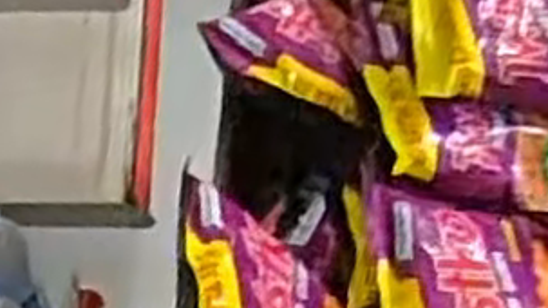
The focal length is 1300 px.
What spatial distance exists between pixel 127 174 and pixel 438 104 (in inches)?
18.05

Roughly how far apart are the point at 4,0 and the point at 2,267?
0.230 m

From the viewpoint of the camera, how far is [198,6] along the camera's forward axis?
2.226 metres

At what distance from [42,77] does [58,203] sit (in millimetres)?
173

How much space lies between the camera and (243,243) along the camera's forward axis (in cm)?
72.7

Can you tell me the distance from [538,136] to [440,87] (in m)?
0.098

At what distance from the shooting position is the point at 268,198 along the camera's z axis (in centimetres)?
95.1

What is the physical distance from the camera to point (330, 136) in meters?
0.927

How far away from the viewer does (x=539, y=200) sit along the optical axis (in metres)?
0.890

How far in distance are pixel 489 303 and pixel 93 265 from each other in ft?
1.879

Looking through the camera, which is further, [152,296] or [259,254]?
[152,296]

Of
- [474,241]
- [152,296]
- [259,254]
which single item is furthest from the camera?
[152,296]

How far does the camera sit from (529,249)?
0.850 meters

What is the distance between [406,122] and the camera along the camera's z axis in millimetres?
866

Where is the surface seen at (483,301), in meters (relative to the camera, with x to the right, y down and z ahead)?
(0.128, 0.090, 0.799)

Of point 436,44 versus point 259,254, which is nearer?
point 259,254

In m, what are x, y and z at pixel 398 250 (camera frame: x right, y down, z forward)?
(0.076, 0.059, 0.793)

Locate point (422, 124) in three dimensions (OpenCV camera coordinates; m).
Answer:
(0.098, -0.020, 0.866)

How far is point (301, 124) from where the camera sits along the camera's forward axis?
3.014 ft

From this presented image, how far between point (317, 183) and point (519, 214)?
138 mm

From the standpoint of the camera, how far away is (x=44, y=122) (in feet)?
4.551

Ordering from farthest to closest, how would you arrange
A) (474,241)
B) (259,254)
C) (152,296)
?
(152,296) → (474,241) → (259,254)
